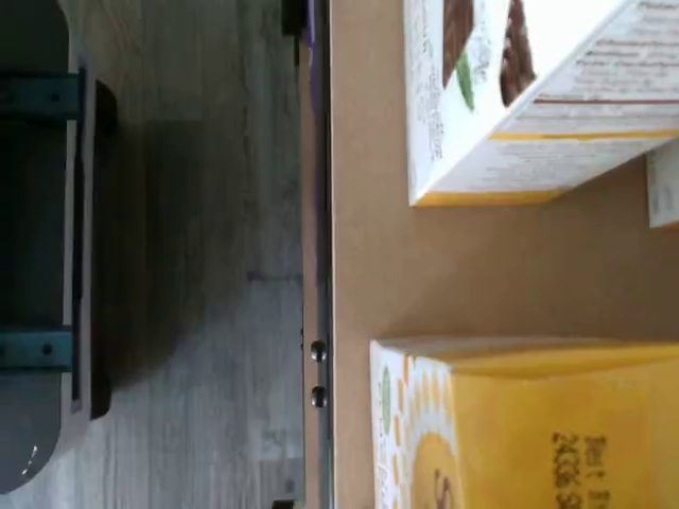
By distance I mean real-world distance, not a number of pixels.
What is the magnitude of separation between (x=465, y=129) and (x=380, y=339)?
0.099 metres

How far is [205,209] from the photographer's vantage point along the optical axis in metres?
0.970

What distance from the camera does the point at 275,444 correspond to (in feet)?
3.098

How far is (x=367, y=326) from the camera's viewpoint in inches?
9.48

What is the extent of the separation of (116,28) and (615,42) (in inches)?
40.33

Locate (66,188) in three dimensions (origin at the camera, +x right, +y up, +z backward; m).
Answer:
(-0.277, 0.076, -0.632)

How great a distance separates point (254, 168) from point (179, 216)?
0.134 meters

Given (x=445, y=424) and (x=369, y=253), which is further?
(x=369, y=253)

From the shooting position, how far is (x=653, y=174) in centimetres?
24.9

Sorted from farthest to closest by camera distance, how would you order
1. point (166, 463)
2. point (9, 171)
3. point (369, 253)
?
point (166, 463), point (9, 171), point (369, 253)

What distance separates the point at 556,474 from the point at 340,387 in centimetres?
14.0

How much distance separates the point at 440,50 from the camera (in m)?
0.182

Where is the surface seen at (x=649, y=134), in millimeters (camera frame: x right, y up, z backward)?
(72, 31, -153)

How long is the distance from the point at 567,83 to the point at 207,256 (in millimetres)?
883

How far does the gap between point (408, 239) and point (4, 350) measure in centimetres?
47.4

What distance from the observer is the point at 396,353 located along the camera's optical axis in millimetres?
165

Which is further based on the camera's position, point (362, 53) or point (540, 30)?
point (362, 53)

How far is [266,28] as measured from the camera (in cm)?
100.8

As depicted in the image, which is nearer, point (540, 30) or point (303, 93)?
point (540, 30)

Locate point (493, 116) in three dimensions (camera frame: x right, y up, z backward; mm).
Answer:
(32, 33, -141)

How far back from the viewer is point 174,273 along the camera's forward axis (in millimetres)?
957

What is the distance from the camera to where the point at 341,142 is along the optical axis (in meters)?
0.246

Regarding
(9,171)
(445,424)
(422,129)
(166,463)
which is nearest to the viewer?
(445,424)
